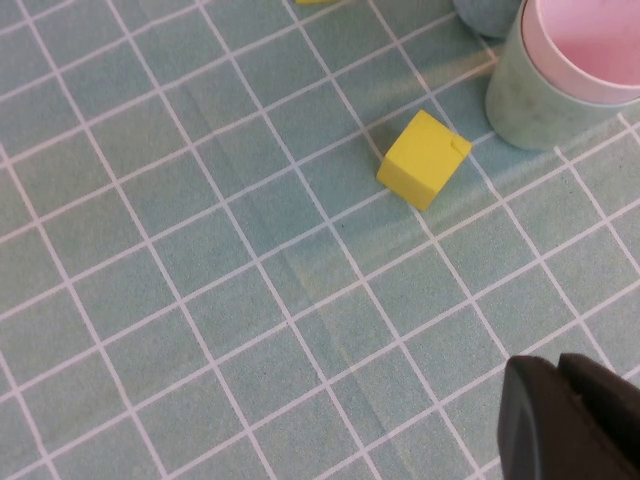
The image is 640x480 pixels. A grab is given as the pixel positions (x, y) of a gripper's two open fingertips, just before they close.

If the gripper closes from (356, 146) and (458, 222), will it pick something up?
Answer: Yes

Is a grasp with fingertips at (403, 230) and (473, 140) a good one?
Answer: No

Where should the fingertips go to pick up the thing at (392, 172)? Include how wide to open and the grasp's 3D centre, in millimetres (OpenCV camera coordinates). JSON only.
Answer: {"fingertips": [[377, 140], [458, 198]], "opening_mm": 57, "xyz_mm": [56, -44, 353]}

